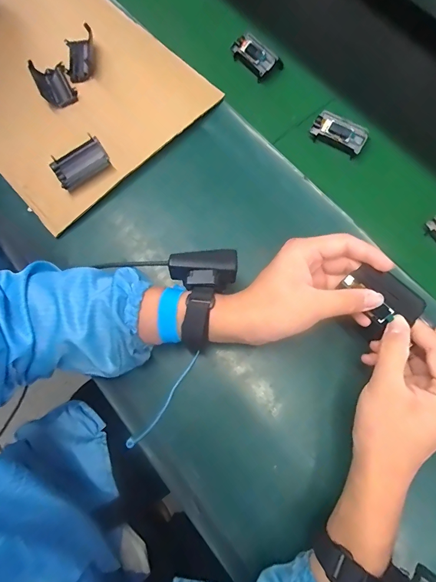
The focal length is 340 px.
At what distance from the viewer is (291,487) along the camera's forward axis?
1.129 ft

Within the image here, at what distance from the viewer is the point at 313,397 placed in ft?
1.199

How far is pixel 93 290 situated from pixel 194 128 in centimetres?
27.0

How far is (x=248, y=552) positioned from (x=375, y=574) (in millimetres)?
119

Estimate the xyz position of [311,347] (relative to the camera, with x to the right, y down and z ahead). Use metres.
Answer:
(0.105, 0.064, 0.377)

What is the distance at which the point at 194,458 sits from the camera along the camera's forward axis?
14.34 inches

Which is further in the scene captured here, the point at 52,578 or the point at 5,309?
the point at 5,309

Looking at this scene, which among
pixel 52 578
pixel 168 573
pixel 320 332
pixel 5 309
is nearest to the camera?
pixel 52 578

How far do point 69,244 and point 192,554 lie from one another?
0.464m

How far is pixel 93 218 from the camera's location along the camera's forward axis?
1.464 feet

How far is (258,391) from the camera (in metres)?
0.376

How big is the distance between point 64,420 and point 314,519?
36.3 cm

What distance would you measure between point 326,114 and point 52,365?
45.5 centimetres

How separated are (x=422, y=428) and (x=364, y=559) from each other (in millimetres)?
114

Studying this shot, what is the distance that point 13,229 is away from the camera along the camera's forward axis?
44.9cm

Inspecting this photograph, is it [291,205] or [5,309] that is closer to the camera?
[5,309]

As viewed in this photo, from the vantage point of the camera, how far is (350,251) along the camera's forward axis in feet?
1.014

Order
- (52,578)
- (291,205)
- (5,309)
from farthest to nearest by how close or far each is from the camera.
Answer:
(291,205)
(5,309)
(52,578)

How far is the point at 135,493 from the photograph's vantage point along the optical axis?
0.531 m

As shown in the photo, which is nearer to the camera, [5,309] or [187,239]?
[5,309]

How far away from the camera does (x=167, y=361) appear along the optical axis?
38.7 cm

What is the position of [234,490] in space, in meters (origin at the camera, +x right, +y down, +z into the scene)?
(0.017, 0.207, 0.351)

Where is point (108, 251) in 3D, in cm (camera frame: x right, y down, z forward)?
(-14.0, -5.0, 43.0)
